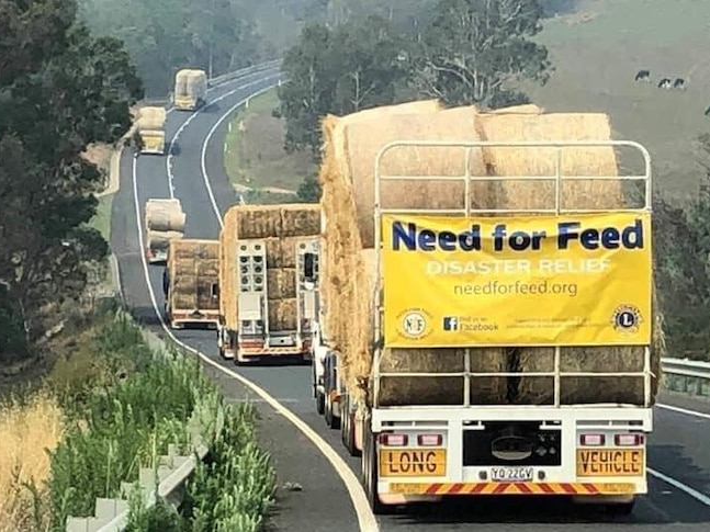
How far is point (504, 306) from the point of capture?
14.6 m

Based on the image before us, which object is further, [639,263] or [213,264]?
[213,264]

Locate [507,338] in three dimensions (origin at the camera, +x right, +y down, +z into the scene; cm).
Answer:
(120, 57, 1460)

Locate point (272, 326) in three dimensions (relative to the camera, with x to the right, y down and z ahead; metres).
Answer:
(-1.81, 1.33, 40.81)

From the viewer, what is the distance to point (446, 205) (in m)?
15.3

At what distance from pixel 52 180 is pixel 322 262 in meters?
45.2

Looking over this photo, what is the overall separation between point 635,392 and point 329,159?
383 centimetres

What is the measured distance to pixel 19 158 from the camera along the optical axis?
186ft

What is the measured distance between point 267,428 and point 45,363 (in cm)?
2961

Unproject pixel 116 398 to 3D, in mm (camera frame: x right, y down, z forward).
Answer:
(-2221, 1238, 17314)

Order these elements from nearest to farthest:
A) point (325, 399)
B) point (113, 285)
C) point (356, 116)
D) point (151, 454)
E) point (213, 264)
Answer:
point (151, 454)
point (356, 116)
point (325, 399)
point (213, 264)
point (113, 285)

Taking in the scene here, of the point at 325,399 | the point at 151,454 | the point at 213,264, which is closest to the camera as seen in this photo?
the point at 151,454

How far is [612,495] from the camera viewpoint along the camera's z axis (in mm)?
14912

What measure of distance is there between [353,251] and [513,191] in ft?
4.76

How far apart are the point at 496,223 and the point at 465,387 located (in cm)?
132

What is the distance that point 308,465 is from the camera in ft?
62.7

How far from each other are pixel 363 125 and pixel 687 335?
107 feet

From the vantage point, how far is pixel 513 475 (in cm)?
1461

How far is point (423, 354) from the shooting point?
1460cm

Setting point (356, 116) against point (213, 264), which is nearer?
point (356, 116)

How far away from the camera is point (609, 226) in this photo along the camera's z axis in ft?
48.3

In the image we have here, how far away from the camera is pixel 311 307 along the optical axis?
120 ft

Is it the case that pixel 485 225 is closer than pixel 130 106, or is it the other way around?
pixel 485 225
